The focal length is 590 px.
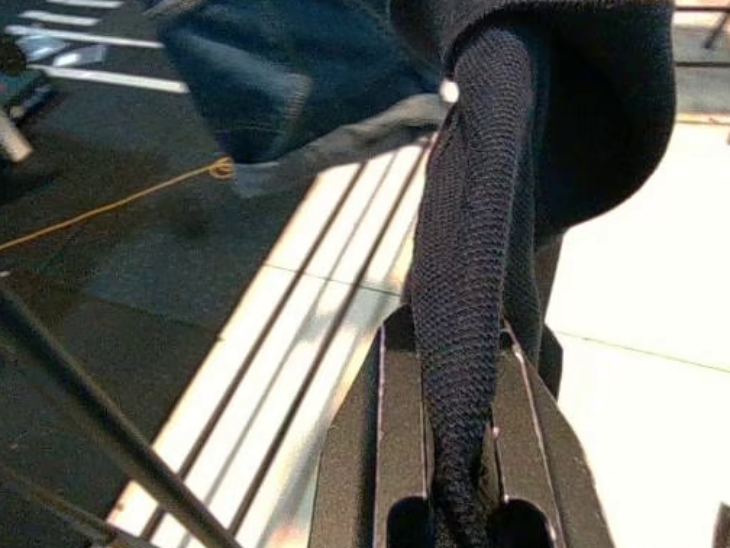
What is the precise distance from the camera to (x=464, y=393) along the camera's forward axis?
2.87 inches

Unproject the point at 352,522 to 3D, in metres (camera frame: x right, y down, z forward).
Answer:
(-0.001, 0.027, 0.066)

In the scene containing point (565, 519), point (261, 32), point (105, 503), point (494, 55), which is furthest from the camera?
point (105, 503)

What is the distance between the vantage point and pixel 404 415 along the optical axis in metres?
0.07

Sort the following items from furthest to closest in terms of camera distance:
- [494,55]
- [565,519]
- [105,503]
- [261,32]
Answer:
1. [105,503]
2. [261,32]
3. [494,55]
4. [565,519]

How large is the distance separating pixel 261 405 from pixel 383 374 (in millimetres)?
958

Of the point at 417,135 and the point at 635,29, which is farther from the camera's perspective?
the point at 417,135

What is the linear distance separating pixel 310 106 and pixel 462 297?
1.348ft

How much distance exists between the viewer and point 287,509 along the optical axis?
34.42 inches

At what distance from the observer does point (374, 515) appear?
0.07 m

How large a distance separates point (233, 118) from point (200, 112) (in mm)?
26

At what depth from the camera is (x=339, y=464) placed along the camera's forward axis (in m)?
0.07

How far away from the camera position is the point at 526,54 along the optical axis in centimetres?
9.5

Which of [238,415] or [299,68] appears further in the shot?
[238,415]

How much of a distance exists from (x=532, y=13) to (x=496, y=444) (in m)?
0.07

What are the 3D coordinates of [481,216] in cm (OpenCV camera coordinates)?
(1.6, -0.8, 8.0)

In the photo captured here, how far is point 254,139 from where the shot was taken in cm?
46.0

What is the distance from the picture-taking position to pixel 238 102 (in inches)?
17.37

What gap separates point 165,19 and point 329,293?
76.0 centimetres

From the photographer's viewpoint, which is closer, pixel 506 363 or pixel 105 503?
pixel 506 363

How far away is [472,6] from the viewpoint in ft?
0.35

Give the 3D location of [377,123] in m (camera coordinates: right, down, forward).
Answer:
(0.011, -0.128, 0.493)

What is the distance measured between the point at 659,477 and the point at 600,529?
91.8 cm
